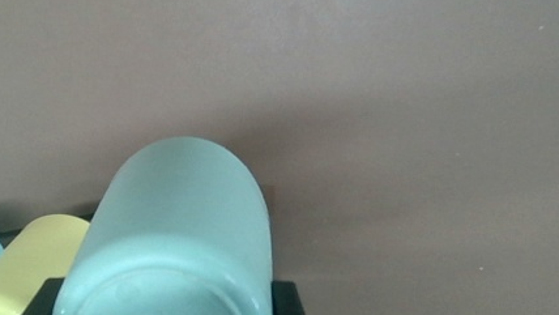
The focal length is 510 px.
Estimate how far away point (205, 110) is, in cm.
37.8
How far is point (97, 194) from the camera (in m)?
0.399
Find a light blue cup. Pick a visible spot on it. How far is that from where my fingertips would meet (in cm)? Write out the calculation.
Where the fingertips would meet: pixel (173, 305), depth ≈ 16.4 cm
Light blue cup: pixel (161, 311), depth ≈ 12.0 cm
Forward = object depth - fingertip depth = 12.0 - 16.4 = -4.4 cm
Right of the fingertips ≈ 0.0 cm
Down from the fingertips ≈ -1.5 cm
Straight-line distance = √(forward² + right² + down²) = √((-4.4)² + 0.0² + (-1.5)²) = 4.6 cm
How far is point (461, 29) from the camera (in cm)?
34.7
